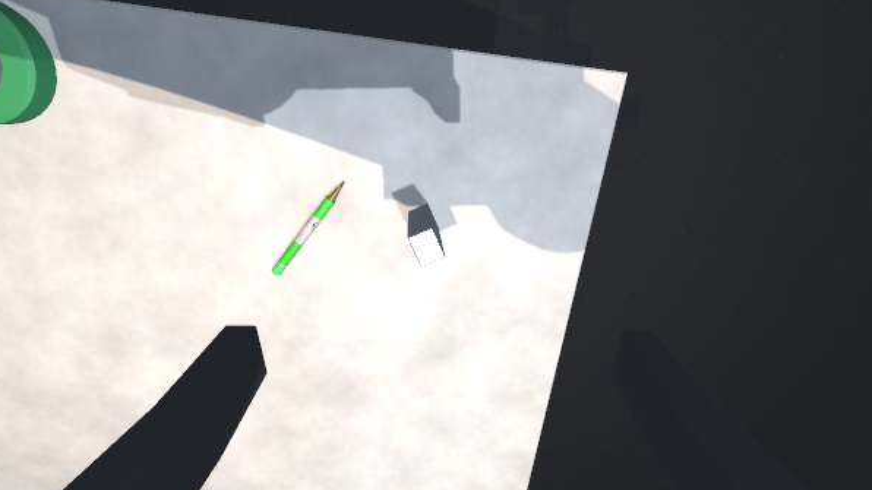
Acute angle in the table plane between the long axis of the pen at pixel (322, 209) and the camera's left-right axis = 51 degrees
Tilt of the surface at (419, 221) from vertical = 0 degrees
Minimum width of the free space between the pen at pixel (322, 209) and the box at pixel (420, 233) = 0.060 m
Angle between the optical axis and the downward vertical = 20 degrees
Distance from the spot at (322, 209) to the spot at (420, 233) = 0.105 m
